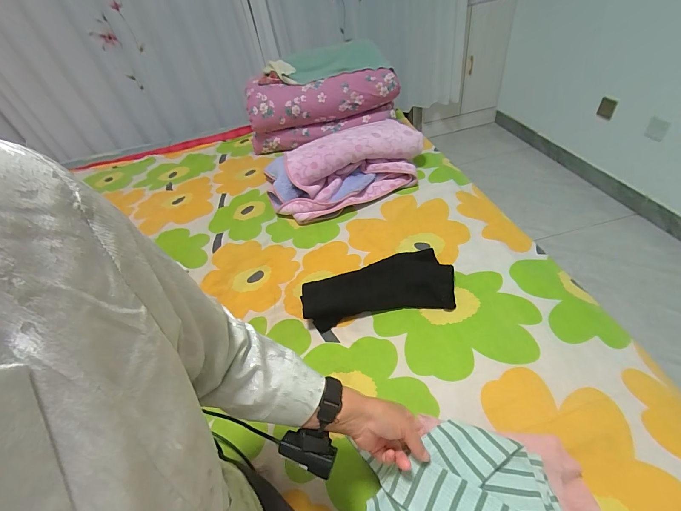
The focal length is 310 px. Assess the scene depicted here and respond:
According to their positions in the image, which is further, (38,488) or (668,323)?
(668,323)

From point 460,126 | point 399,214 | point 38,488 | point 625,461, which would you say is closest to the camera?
point 38,488

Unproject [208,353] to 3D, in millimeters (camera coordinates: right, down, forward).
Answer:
(-138, 102, 325)

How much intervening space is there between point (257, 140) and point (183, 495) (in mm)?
1378

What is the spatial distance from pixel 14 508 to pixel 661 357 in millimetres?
1558

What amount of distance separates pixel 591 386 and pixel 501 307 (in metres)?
0.199

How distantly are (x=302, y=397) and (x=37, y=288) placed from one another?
0.955ft

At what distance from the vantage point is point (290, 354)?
0.415 m

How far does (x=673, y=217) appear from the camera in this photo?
1.459 metres

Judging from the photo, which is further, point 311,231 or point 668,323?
point 668,323

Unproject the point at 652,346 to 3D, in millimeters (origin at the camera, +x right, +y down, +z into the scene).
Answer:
(1087, 318, 1084)

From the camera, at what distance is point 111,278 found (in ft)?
0.609

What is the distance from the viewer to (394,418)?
1.337 ft

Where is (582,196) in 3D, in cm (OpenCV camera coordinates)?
(127.9, -31.2, 164.5)

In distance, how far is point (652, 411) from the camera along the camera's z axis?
514mm

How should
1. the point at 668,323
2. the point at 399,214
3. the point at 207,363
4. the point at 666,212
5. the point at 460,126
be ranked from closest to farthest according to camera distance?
the point at 207,363 < the point at 399,214 < the point at 668,323 < the point at 666,212 < the point at 460,126

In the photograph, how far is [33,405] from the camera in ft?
0.489

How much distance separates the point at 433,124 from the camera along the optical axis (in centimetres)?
231.5

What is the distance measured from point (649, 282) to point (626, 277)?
0.073 meters

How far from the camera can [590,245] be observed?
1.445 m

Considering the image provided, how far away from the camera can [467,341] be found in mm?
638

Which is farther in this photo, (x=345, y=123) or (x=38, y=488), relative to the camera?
(x=345, y=123)

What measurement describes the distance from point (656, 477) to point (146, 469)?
26.18 inches
